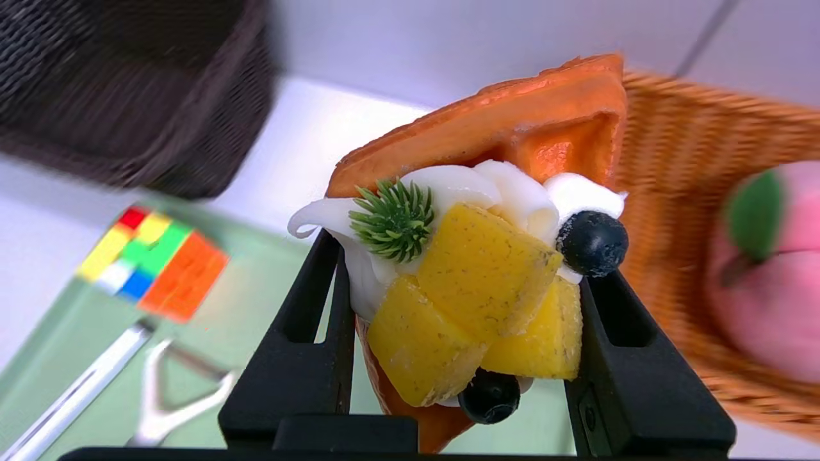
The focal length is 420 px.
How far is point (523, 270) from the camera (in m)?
0.080
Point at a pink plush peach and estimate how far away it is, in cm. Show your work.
Position in the image: (764, 251)
Edge pixels: (762, 173), (762, 363)
Size in the image = 363 - 173 = 190 px
Actual size ≈ 10.5 cm
Distance = focal length · actual size / size in the image = 420 · 10.5 / 190 = 23.2 cm
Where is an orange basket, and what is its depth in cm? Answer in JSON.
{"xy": [710, 135], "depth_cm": 28.0}
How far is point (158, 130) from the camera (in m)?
0.386
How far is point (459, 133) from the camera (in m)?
0.106
